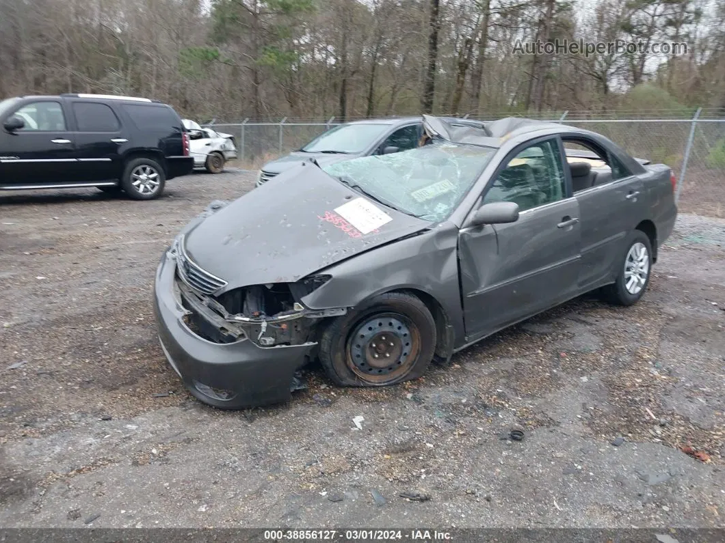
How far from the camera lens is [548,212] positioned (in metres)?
4.32

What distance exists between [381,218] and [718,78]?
60.9ft

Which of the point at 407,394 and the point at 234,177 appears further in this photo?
the point at 234,177

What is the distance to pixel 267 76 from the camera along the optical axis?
2770 cm

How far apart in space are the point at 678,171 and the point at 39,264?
11.4 metres

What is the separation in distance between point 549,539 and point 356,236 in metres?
1.94

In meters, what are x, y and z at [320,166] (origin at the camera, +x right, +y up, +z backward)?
(-0.34, 0.85, -4.70)

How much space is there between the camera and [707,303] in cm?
555

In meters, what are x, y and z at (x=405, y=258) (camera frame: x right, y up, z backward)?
(0.26, 0.08, -3.54)

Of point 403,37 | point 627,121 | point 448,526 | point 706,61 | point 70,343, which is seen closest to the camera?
point 448,526

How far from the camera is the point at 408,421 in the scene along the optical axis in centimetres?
340

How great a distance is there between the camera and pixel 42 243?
7.35 m

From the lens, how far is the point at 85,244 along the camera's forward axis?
7391 millimetres

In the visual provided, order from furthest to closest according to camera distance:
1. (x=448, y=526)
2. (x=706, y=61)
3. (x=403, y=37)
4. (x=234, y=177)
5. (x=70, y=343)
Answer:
1. (x=403, y=37)
2. (x=706, y=61)
3. (x=234, y=177)
4. (x=70, y=343)
5. (x=448, y=526)

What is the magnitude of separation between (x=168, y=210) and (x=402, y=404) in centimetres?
780

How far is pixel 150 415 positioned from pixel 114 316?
1739mm

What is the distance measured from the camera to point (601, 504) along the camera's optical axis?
2766 millimetres

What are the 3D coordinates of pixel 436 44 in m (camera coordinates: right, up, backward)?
(2.80, 8.55, -21.83)

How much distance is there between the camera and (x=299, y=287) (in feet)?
11.0

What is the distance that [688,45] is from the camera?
2030 cm

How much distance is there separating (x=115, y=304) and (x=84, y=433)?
83.6 inches

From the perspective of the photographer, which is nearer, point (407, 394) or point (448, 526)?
point (448, 526)

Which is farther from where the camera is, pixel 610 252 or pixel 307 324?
pixel 610 252
